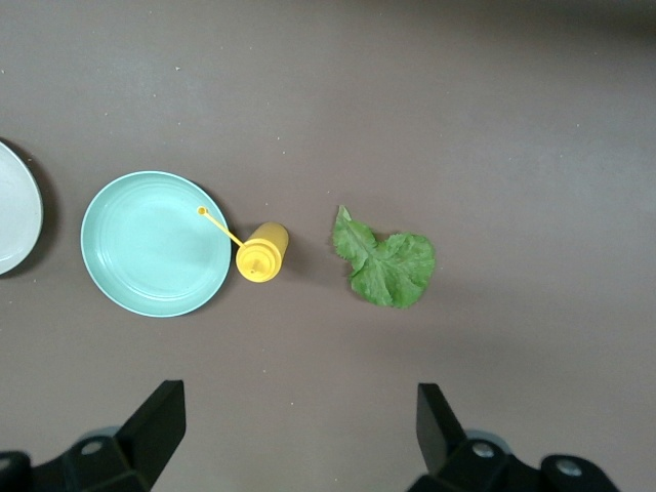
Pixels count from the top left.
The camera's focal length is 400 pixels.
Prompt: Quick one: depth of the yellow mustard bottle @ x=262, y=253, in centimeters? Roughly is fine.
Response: Its depth is about 40 cm.

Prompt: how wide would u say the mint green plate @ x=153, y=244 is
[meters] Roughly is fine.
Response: About 0.17 m across.

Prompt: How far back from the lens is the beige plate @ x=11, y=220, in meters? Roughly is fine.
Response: 0.53 m.

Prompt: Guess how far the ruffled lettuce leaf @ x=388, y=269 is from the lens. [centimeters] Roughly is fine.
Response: 56 cm, roughly.

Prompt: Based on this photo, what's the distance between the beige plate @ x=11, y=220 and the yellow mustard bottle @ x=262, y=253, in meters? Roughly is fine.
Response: Around 0.39 m.

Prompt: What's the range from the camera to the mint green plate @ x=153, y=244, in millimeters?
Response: I'd say 546 mm.

